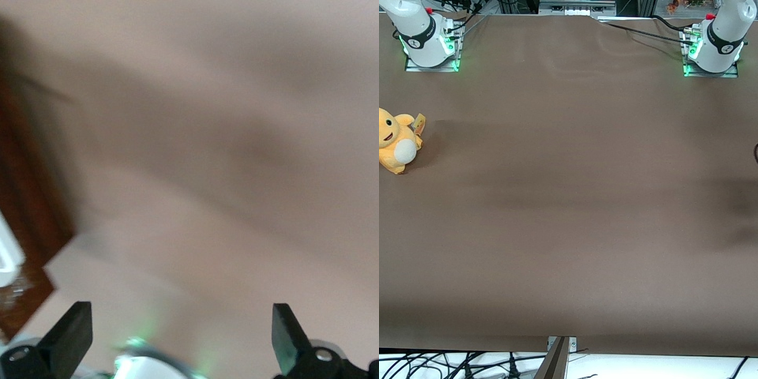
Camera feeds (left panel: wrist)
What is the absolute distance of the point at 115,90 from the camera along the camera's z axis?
0.349m

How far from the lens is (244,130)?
1.053 feet

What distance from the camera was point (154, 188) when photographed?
412mm

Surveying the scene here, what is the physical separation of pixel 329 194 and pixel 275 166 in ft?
0.218

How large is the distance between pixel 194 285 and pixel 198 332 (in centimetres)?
13.6

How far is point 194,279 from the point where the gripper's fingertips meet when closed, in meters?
0.338

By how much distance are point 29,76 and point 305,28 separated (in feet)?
1.044

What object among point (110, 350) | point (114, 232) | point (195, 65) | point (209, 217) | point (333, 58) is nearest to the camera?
point (333, 58)

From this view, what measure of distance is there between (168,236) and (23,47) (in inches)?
11.72

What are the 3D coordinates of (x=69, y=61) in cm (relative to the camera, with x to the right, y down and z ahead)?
(-13.4, -14.4, 35.0)

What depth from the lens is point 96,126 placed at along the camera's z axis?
1.272 feet

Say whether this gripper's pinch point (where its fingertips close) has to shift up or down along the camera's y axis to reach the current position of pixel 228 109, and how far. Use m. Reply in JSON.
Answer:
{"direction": "up", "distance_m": 0.137}

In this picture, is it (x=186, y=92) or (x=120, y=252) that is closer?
(x=186, y=92)

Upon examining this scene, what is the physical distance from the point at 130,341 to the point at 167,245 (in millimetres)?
362

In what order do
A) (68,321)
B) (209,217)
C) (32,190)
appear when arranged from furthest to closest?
1. (32,190)
2. (209,217)
3. (68,321)

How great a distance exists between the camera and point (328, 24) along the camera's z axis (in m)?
0.245

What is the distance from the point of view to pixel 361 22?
0.237 m

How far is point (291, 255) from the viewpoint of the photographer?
392 millimetres

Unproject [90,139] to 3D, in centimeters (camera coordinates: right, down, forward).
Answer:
(-12.8, -6.5, 40.4)

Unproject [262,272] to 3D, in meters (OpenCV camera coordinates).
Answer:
(0.104, 0.117, 0.428)

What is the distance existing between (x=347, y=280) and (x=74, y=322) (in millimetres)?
365

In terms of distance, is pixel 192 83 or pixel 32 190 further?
pixel 32 190

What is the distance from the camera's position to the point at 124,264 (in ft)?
1.754

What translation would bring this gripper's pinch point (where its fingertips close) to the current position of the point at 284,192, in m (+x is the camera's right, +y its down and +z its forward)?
(0.113, -0.051, 0.182)

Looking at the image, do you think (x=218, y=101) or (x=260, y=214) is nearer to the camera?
(x=218, y=101)

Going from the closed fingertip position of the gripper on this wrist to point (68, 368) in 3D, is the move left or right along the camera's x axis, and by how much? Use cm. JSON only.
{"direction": "left", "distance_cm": 4.3}

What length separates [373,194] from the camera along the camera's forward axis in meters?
0.309
